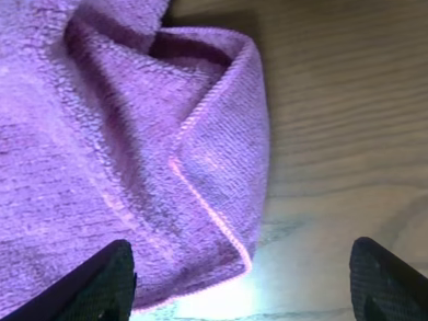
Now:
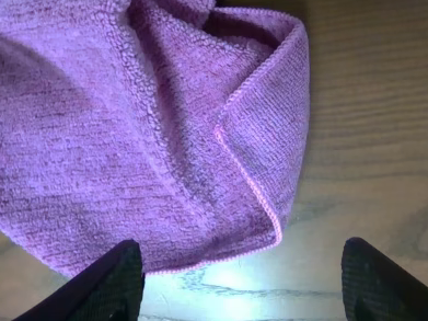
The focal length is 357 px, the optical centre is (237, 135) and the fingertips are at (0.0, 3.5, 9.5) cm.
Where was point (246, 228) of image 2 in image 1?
[215, 256]
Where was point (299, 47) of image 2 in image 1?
[251, 67]
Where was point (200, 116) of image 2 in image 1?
[156, 144]
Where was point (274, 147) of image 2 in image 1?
[234, 174]
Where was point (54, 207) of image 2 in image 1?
[4, 254]
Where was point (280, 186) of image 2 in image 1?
[244, 214]
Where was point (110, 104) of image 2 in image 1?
[56, 139]
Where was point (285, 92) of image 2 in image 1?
[240, 115]
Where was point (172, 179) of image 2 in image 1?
[130, 214]
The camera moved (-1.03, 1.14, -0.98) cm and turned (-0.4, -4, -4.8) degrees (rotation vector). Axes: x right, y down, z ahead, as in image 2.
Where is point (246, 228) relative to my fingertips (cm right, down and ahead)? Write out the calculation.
Match in image 1: (215, 256)
Lens distortion: small
With the camera's turn undone = (215, 256) rotated by (0.4, 4, 4.8) degrees = (230, 252)
Shift in y = 252 − 228 = 24 px
Pixels from centre = 252 − 135 = 117 px
Depth = (focal length × move down − pixels from centre × move ahead) ÷ shift = (357 × 1.14 − 117 × (-0.98)) ÷ 24 = (406.98 − (-114.66)) ÷ 24 = 521.64 ÷ 24 = 21.7 cm
Right of the camera = (x − centre x) × depth ÷ focal length = (246 − 237) × 21.7 ÷ 357 = 0.5 cm
Down from the camera = (y − centre y) × depth ÷ focal length = (228 − 135) × 21.7 ÷ 357 = 5.7 cm
From the fingertips = (right, down, depth) − fingertips = (0.5, 5.7, 21.7) − (0.0, 3.5, 9.5) = (0.5, 2.2, 12.2) cm
Is that point where the fingertips would close? no
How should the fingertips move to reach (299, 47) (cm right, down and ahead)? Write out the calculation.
Match in image 1: (251, 67)
Lens distortion: small
With the camera's turn undone = (251, 67) rotated by (0.4, 4, 4.8) degrees = (282, 66)
Shift in y = 66 − 47 = 19 px
Pixels from centre = 66 − 135 = -69 px
Depth = (focal length × move down − pixels from centre × move ahead) ÷ shift = (357 × 1.14 − (-69) × (-0.98)) ÷ 19 = (406.98 − 67.62) ÷ 19 = 339.36 ÷ 19 = 17.9 cm
Right of the camera = (x − centre x) × depth ÷ focal length = (299 − 237) × 17.9 ÷ 357 = 3.1 cm
Down from the camera = (y − centre y) × depth ÷ focal length = (47 − 135) × 17.9 ÷ 357 = -4.4 cm
From the fingertips = (right, down, depth) − fingertips = (3.1, -4.4, 17.9) − (0.0, 3.5, 9.5) = (3.1, -7.9, 8.4) cm
Is that point where the fingertips would close? no
